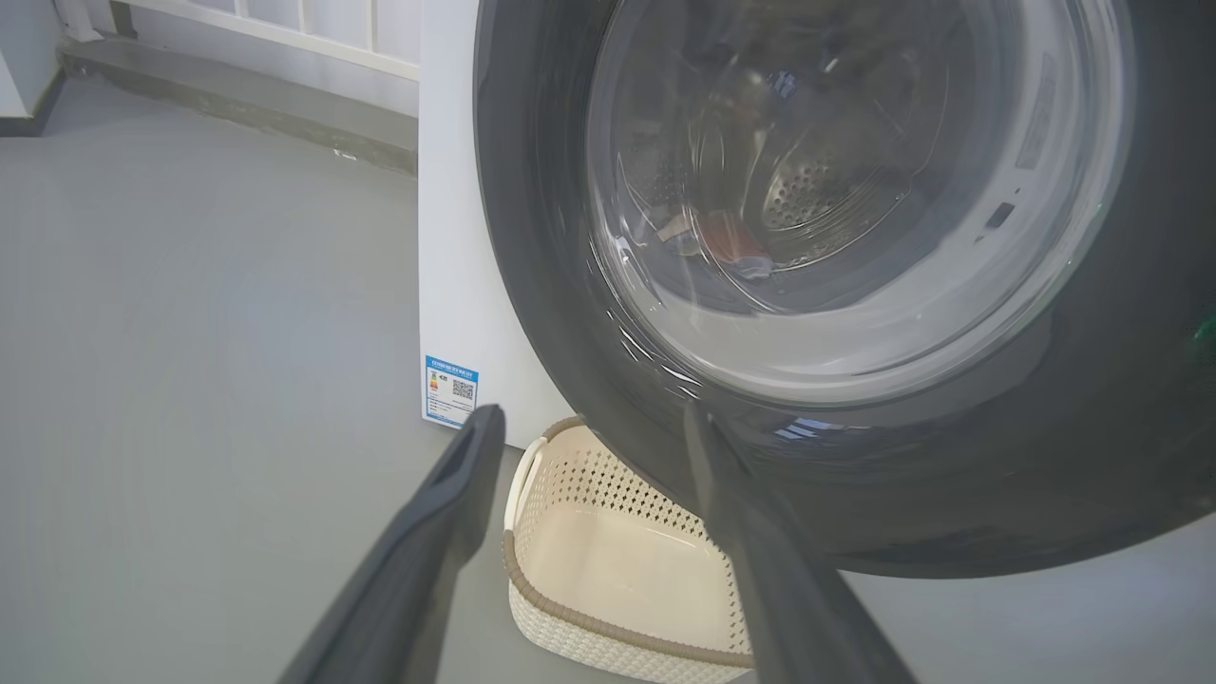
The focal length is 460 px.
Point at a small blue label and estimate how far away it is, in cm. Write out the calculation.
Location: (449, 381)
Edges: (425, 389), (476, 395)
Apparent size = sqrt((476 - 425)**2 + (395 - 389)**2) = 51 px
Physical size ~ 6.6 cm
Distance from the camera = focal length * physical size / apparent size = 460 * 6.6 / 51 = 59.5 cm
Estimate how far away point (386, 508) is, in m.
0.503
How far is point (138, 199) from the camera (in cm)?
78.6
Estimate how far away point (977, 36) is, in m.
0.299
